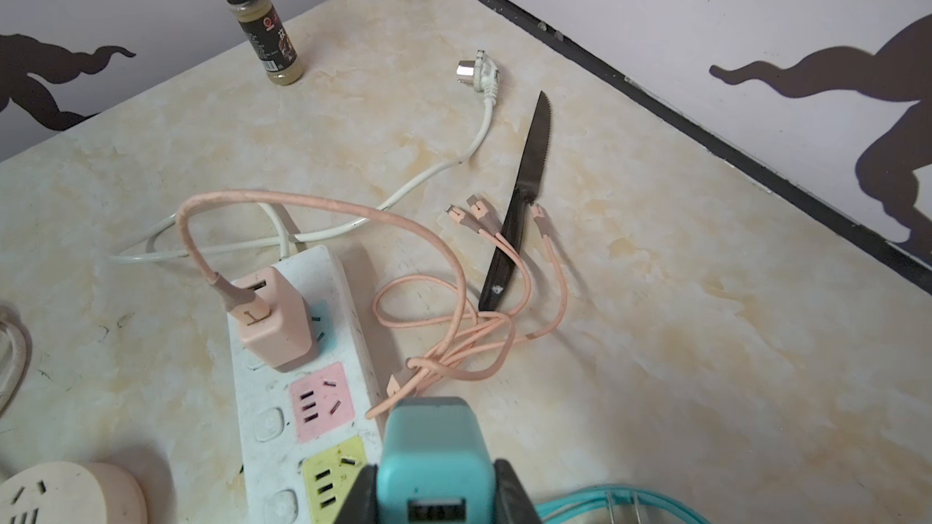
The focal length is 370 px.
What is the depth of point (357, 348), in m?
0.231
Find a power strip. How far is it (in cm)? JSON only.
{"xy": [292, 502], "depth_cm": 19.3}
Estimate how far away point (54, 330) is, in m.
0.299
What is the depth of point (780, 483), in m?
0.197
